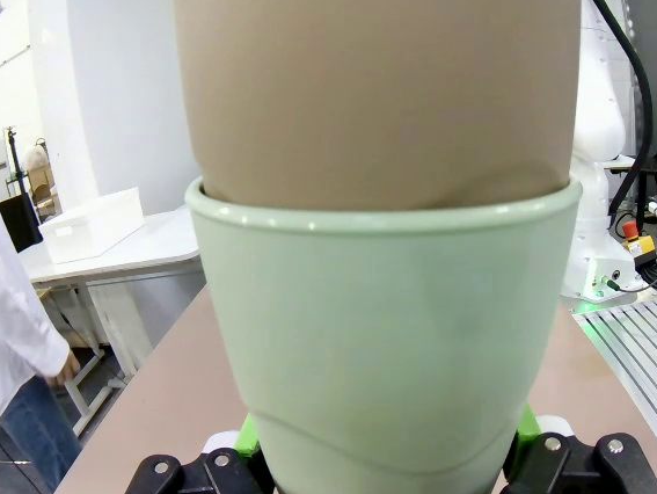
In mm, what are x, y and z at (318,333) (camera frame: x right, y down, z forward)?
(-2, 13, 64)

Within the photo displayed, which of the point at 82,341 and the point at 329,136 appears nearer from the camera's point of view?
the point at 329,136

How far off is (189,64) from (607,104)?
0.781m

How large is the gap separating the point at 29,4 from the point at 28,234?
1.216 meters

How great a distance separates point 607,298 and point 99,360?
2682mm

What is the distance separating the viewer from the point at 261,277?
2.51 inches

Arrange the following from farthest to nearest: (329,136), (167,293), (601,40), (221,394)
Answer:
(167,293), (601,40), (221,394), (329,136)

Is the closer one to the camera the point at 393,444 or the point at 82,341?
the point at 393,444

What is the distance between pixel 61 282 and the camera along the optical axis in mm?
1141

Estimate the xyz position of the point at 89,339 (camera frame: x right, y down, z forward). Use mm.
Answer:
(-1570, 587, 2404)

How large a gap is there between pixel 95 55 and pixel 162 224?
108.1cm

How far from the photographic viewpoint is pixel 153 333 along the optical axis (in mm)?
2053

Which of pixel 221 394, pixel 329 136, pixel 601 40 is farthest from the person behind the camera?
pixel 601 40

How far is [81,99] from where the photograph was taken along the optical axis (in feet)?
5.449

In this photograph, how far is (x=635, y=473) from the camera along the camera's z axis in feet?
0.214

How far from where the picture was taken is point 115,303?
192.6 centimetres

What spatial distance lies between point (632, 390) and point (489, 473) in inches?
23.95

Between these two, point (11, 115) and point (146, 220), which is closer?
point (146, 220)

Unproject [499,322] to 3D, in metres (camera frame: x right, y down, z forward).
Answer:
(0.027, 0.012, 0.062)

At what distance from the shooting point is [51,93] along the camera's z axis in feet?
5.411

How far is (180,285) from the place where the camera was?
2.367 m

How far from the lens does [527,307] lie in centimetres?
6.3

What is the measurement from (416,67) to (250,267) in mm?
38
